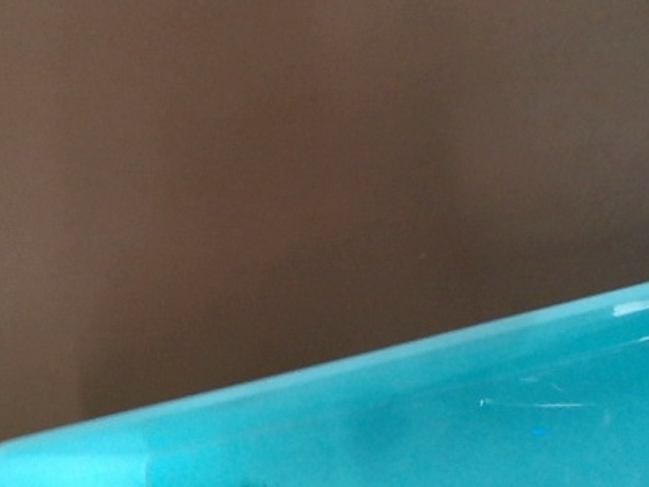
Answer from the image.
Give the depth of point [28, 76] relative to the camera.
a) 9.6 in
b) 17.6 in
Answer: b) 17.6 in
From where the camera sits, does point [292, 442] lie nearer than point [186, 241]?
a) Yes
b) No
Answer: a) Yes
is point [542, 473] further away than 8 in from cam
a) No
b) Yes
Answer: b) Yes
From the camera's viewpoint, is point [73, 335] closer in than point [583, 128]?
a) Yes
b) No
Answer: b) No
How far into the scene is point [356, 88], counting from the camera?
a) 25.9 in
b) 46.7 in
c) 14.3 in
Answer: c) 14.3 in
